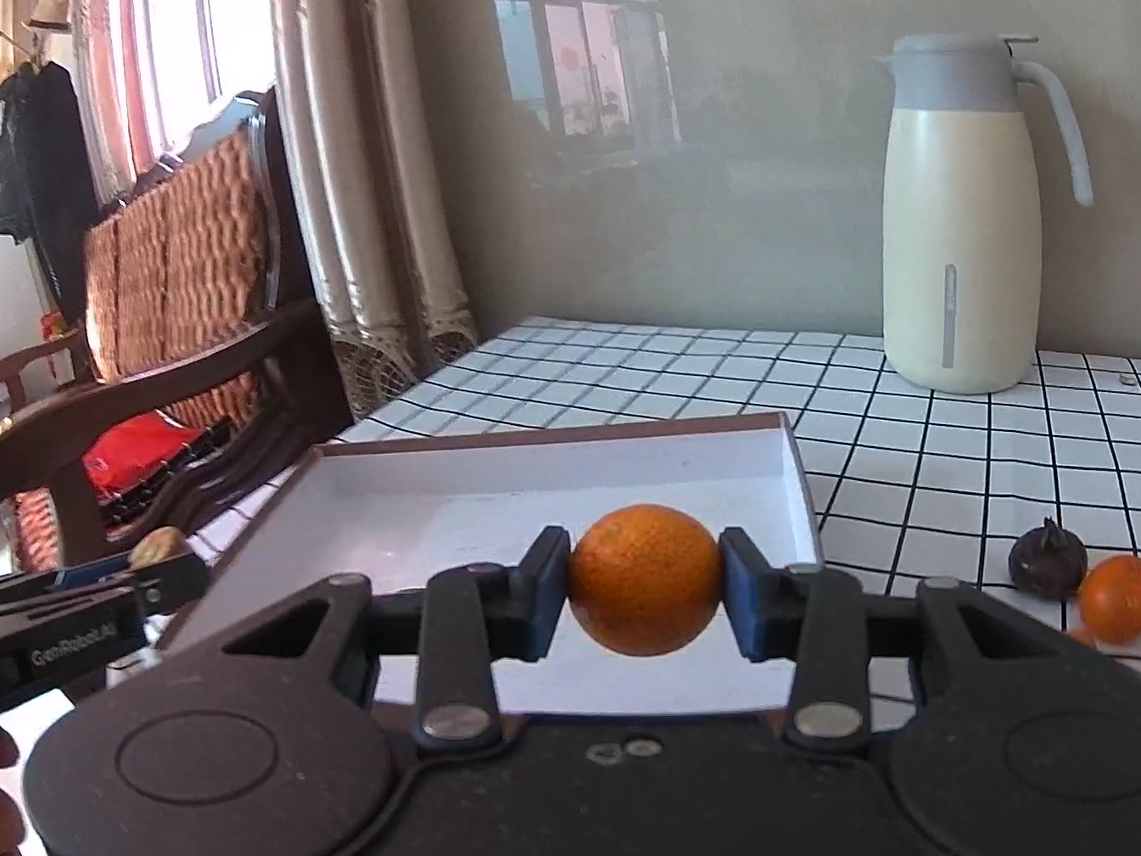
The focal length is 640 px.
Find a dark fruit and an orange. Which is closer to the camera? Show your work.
Dark fruit: pixel (1047, 558), depth ≈ 25.4 cm
Orange: pixel (646, 578), depth ≈ 11.8 cm
Depths: 11.8 < 25.4
Closer to the camera: orange
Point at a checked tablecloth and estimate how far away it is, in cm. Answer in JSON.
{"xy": [1043, 459], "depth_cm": 36.0}
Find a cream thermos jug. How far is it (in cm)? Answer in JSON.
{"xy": [960, 222], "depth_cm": 39.9}
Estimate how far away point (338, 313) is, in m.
0.734
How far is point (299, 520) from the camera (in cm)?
37.8
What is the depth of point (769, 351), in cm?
57.3
